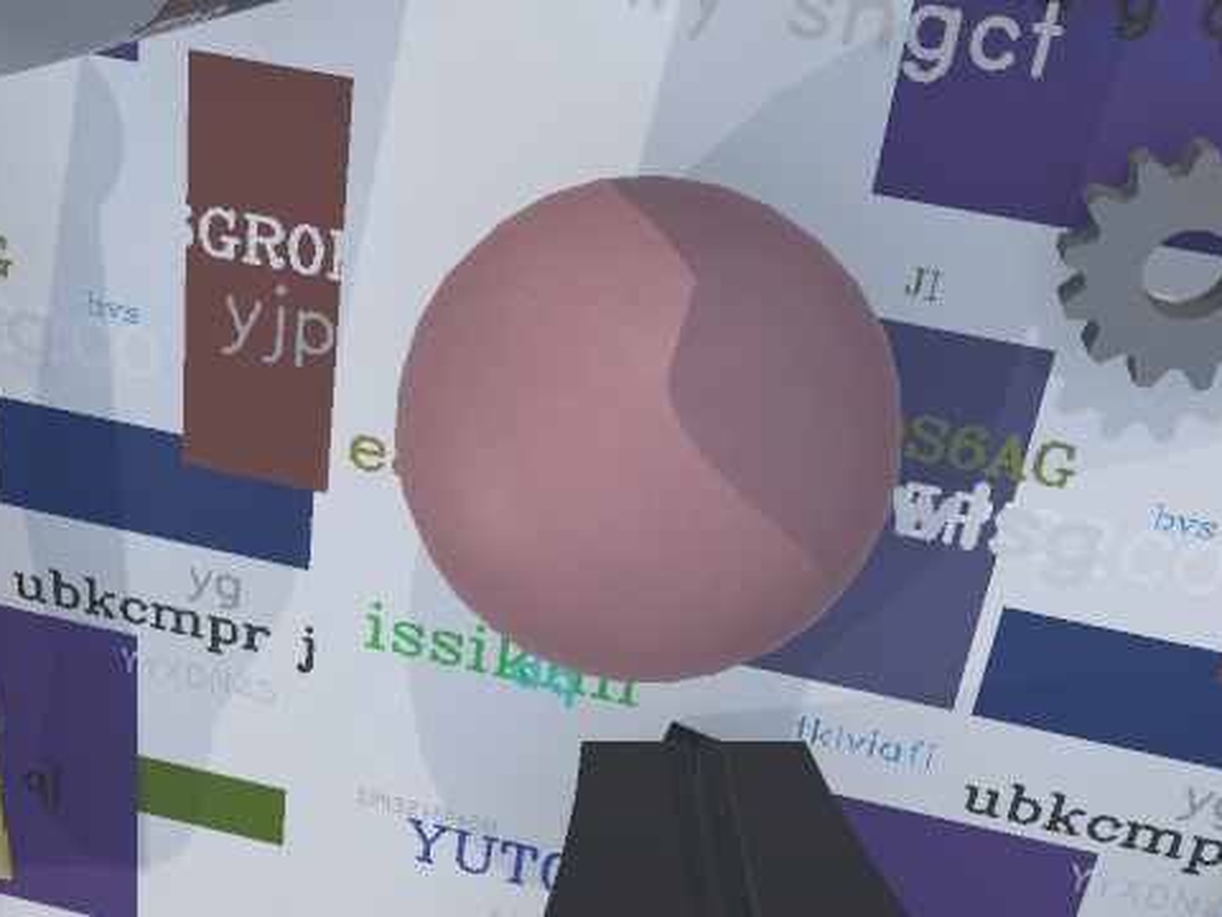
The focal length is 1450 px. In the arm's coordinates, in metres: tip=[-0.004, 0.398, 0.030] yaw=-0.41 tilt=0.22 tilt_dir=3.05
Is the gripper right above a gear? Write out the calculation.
Gear: at (1213, 314)
Where the gripper would land: (752, 490)
Offset right in the image ≈ 0.058 m
Offset up in the image ≈ 0.008 m
Image right, in the arm's axes = (cos(yaw), sin(yaw)) = (cos(-0.41), sin(-0.41)) = (0.917, -0.399)
Image up, in the arm's axes = (-sin(yaw), cos(yaw)) = (0.399, 0.917)
Move = offset right · image right + offset up · image up = 0.058 · (0.917, -0.399) + 0.008 · (0.399, 0.917) = (0.056, -0.016) m
New position = tip + move = (-0.004, 0.398) + (0.056, -0.016) = (0.052, 0.382) m
Length of the move = √(0.056² + (-0.016)²) = 0.058 m
Lined up (within 0.02 m)? 0.058 ≥ 0.02, so no
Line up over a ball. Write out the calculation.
Ball: at (647, 429)
Where the gripper would land: (752, 490)
Offset right in the image ≈ -0.012 m
Offset up in the image ≈ 0.007 m
Image right, in the arm's axes = (cos(yaw), sin(yaw)) = (cos(-0.41), sin(-0.41)) = (0.917, -0.399)
Image up, in the arm's axes = (-sin(yaw), cos(yaw)) = (0.399, 0.917)
Move = offset right · image right + offset up · image up = -0.012 · (0.917, -0.399) + 0.007 · (0.399, 0.917) = (-0.008, 0.011) m
New position = tip + move = (-0.004, 0.398) + (-0.008, 0.011) = (-0.012, 0.409) m
Length of the move = √((-0.008)² + 0.011²) = 0.014 m
Already lined up (within 0.02 m)? 0.014 < 0.02, so yes
